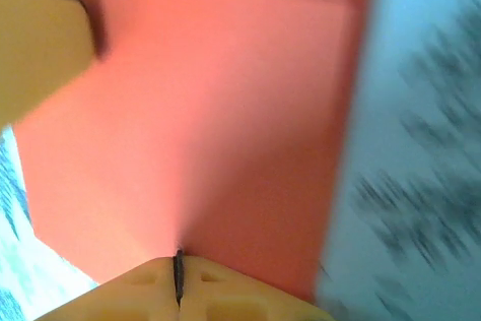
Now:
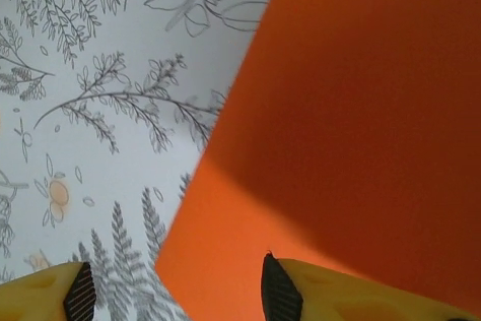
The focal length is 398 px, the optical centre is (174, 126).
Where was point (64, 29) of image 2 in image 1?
out of view
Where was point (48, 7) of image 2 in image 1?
out of view
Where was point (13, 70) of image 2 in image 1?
out of view
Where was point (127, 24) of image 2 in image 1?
out of view
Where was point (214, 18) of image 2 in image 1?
out of view
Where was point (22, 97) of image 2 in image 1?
out of view
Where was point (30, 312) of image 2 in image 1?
on the gripper
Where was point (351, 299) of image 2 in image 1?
on the gripper
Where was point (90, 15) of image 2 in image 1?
out of view
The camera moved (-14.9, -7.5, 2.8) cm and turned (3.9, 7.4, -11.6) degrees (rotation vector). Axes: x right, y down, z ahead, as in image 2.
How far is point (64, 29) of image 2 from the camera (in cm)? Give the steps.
Same point in image 1: out of view, so can't triangulate
Estimated depth ≈ 16.1 cm
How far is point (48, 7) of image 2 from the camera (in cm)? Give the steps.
Same point in image 1: out of view, so can't triangulate
Estimated depth ≈ 16.4 cm
